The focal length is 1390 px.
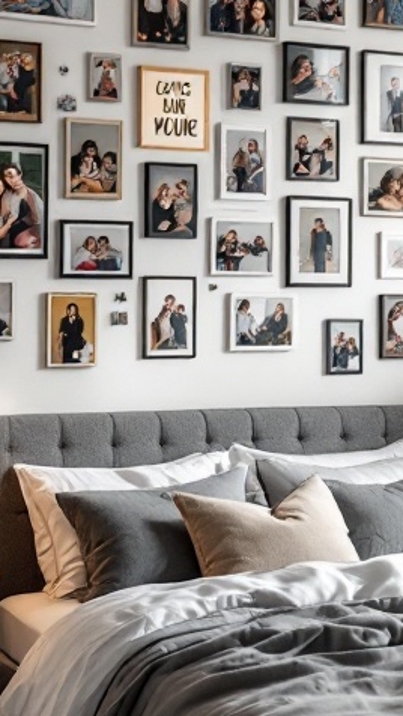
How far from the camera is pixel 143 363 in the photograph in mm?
4919

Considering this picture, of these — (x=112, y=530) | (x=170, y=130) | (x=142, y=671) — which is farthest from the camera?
(x=170, y=130)

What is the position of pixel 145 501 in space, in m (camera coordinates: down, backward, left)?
(0.44, -4.28, 0.17)

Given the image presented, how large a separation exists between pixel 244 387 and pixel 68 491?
3.07 ft

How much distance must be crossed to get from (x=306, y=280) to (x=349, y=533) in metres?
1.13

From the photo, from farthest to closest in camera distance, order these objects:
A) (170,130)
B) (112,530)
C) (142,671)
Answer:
(170,130)
(112,530)
(142,671)

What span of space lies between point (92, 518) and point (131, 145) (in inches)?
55.2

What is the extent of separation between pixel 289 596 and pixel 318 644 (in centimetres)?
39

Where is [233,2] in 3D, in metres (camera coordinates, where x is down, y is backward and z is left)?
(-1.28, -5.02, -0.12)

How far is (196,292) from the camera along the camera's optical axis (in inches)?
196

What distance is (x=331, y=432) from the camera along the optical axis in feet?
16.8

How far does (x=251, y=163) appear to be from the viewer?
5.06 metres

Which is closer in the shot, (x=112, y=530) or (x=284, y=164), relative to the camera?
(x=112, y=530)

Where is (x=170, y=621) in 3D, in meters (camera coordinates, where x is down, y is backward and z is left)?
(0.68, -3.60, 0.08)

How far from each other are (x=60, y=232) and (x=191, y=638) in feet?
5.95

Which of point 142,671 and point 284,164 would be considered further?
point 284,164

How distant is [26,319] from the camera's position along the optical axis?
4.72 metres

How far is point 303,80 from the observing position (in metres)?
5.14

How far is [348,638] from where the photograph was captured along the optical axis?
131 inches

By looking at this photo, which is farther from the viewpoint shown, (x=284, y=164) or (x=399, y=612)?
(x=284, y=164)

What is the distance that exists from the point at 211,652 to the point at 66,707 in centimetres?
43

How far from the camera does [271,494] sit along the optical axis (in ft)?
15.1

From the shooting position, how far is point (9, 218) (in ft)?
15.3
